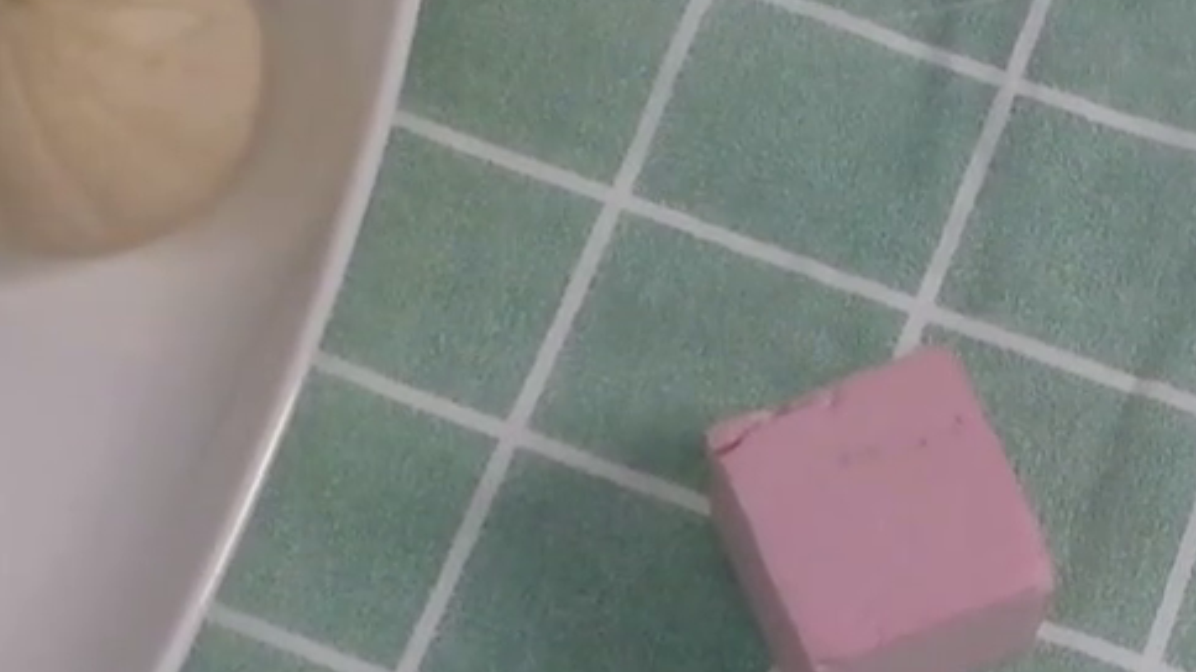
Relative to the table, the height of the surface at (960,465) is 37 mm.
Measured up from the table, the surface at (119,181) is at 36 mm.
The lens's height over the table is 312 mm.
